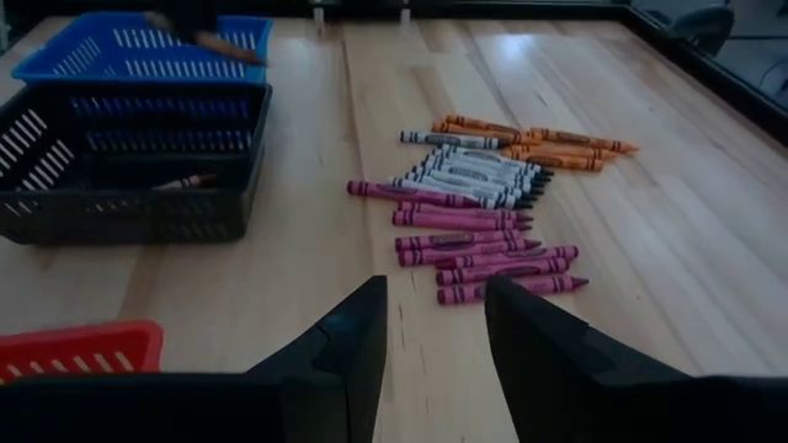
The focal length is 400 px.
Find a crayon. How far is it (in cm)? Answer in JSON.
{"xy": [548, 265], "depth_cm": 23.8}
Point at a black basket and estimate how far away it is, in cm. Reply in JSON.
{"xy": [102, 140], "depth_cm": 28.1}
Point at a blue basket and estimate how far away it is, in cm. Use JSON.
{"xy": [107, 48], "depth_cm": 33.3}
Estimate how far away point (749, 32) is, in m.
2.819
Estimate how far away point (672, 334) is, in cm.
21.9
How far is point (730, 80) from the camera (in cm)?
41.3
